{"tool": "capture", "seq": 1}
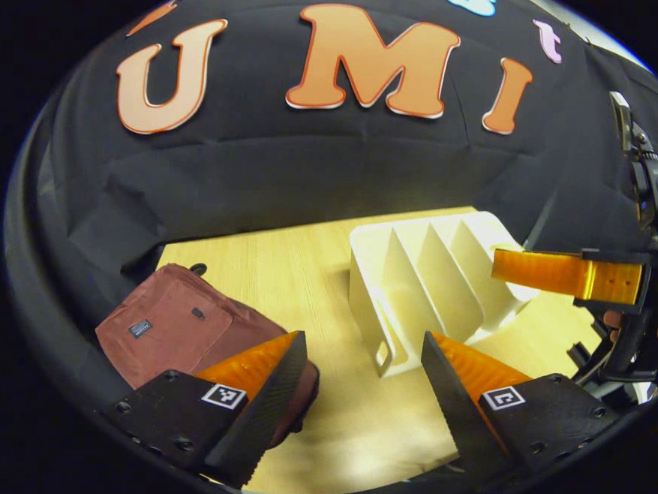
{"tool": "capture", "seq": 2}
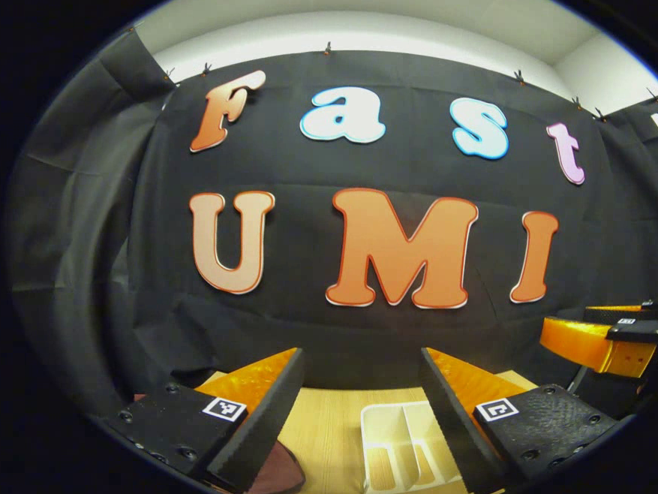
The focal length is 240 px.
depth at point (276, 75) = 24 inches
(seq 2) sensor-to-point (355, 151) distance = 24 inches
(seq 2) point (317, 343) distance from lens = 26 inches
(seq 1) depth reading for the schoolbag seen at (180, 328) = 14 inches
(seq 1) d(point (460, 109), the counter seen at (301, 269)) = 25 inches
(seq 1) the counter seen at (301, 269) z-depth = 23 inches
